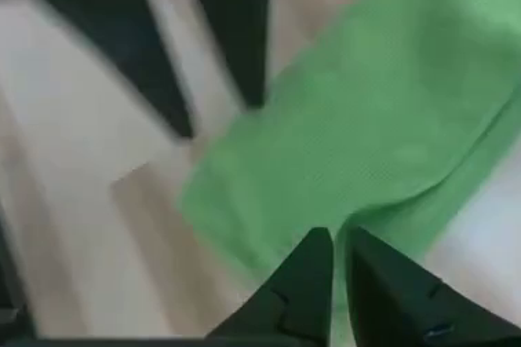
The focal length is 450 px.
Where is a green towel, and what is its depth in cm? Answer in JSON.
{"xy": [382, 134], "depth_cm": 20.6}
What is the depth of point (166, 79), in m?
0.150
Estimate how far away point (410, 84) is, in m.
0.211
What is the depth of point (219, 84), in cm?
23.9
